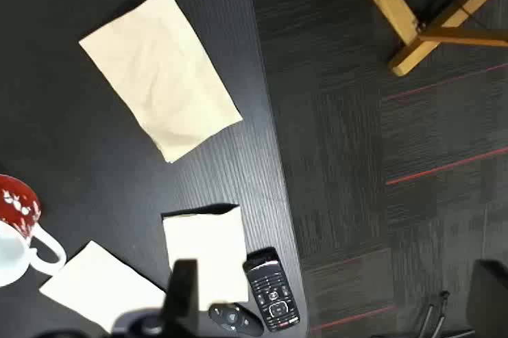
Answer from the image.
If this image were rotated 180 degrees, on which side of the red mug at pixel [4, 203] would the black remote at pixel [273, 290] be, right or left? -> Left
If the photo were read like a map with north at the top, which of the red mug at pixel [4, 203] or the black remote at pixel [273, 290] would be further south? -> The black remote
If fog creeps into the image from the bottom edge, which of the black remote at pixel [273, 290] or the red mug at pixel [4, 203] is swallowed first? -> The black remote
Which object has less sideways clearance from the picture's left border, the black remote at pixel [273, 290] or the red mug at pixel [4, 203]? -> The red mug
